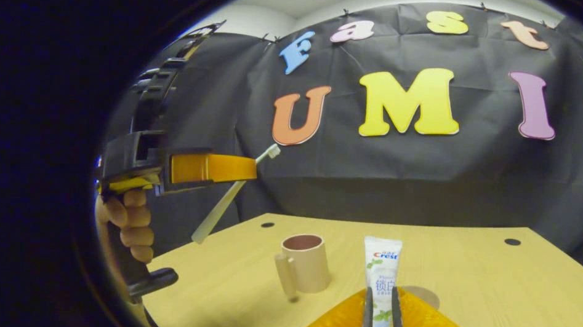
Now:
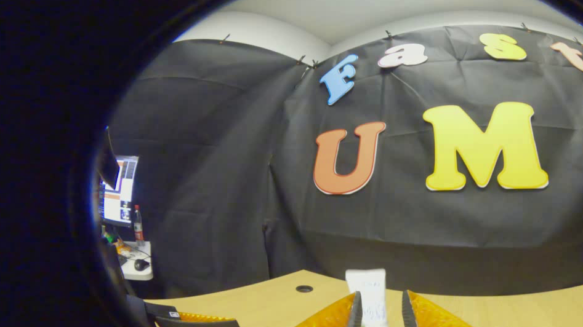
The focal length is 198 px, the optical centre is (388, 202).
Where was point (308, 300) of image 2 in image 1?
[272, 234]
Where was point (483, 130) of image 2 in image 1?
[406, 90]
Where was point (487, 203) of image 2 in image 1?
[406, 145]
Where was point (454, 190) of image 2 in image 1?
[380, 135]
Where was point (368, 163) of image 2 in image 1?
[315, 119]
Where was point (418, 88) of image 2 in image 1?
[360, 58]
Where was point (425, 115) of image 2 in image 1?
[361, 80]
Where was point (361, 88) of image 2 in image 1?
[314, 60]
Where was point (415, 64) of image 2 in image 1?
[362, 38]
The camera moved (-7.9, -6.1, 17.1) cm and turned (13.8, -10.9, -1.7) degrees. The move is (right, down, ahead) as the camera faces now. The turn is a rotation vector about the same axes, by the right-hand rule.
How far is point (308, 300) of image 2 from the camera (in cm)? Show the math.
Match in image 1: (272, 234)
Lens distortion: too large to triangulate
Estimated depth ≈ 43.6 cm
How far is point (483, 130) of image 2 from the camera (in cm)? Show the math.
Match in image 1: (406, 90)
Lens distortion: too large to triangulate
Estimated depth ≈ 48.7 cm
